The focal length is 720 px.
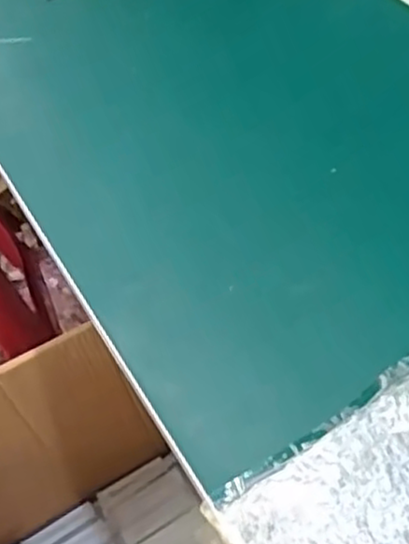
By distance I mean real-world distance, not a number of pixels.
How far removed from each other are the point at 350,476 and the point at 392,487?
0.064 feet

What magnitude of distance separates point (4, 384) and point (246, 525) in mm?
535

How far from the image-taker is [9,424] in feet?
2.79

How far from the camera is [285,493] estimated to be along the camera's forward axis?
33.2 centimetres

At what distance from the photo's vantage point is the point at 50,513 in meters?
1.01

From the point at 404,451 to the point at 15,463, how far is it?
0.67m

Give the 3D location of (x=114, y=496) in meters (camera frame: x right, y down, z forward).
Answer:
(-0.122, 0.312, 1.031)

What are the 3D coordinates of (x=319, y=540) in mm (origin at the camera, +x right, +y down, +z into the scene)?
(51, 118, 316)

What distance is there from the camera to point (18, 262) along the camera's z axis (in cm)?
141.4

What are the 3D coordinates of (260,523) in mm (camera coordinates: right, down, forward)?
(26, 113, 325)

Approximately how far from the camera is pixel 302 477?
0.34 meters

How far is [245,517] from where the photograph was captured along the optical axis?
1.080 feet

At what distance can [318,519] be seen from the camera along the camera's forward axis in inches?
12.67

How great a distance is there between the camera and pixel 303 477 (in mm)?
335

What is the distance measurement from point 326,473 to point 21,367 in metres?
0.53

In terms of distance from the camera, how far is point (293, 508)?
32.7cm
